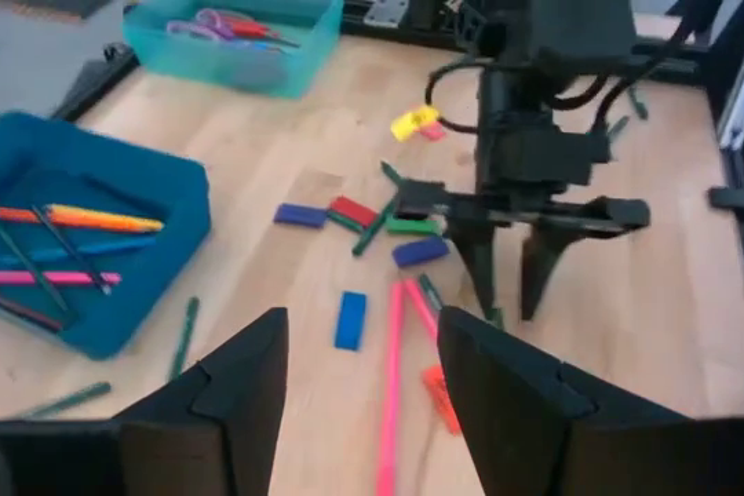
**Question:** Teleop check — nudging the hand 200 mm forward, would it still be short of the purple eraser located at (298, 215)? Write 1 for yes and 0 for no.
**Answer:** 1

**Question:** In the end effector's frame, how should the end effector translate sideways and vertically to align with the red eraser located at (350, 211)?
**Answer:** right 14 mm, down 57 mm

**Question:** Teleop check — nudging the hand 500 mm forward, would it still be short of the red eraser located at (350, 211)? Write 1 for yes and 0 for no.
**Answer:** 0

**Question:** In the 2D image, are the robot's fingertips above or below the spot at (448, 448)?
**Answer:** above

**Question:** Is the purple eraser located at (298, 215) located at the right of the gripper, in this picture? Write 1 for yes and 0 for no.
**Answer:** 0

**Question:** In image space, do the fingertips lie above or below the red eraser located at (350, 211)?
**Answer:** below

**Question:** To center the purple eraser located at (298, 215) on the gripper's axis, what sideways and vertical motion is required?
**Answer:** left 37 mm, down 61 mm

